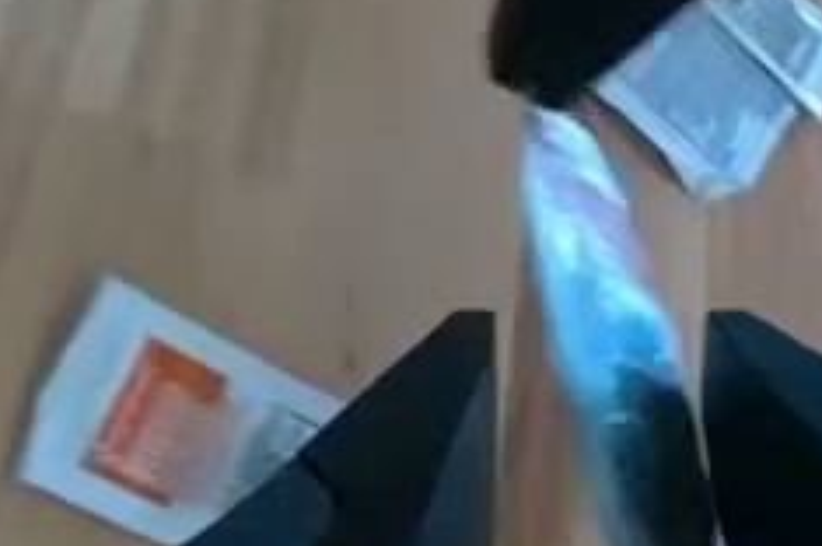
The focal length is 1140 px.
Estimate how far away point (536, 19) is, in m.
0.11
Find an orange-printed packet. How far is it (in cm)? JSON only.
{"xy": [173, 418], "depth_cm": 17.2}
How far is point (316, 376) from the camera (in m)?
0.19
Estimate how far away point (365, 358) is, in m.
0.19
